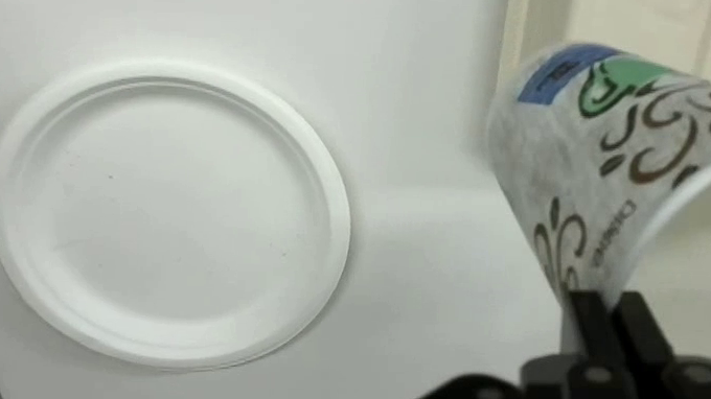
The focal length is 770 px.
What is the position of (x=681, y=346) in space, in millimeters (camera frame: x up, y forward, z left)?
(-44, 217, -97)

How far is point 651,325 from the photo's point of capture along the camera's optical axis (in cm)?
14.2

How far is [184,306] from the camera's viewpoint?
570 mm

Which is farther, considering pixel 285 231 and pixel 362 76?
pixel 285 231

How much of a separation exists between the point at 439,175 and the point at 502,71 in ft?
0.289

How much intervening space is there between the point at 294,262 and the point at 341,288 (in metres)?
0.041

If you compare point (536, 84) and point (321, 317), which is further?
point (321, 317)

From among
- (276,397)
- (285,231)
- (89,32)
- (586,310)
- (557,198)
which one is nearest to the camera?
(586,310)

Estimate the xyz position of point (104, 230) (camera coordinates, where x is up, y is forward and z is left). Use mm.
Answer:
(-22, 545, 167)

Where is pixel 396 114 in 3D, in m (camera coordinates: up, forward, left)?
(0.057, 0.525, -0.029)

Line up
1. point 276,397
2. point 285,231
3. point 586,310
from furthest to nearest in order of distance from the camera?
point 276,397 → point 285,231 → point 586,310

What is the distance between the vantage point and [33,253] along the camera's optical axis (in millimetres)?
540

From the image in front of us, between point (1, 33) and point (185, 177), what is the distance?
13.1 cm

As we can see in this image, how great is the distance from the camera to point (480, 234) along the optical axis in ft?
1.841

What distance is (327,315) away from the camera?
58.0cm

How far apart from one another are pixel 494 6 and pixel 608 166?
0.350m

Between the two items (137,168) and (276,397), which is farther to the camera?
(276,397)

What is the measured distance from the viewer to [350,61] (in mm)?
511

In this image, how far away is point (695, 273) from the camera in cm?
21.7

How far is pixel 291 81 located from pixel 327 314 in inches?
6.94

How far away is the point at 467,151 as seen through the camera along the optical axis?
537 mm

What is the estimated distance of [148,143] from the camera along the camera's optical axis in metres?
0.524

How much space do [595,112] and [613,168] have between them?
0.026 m
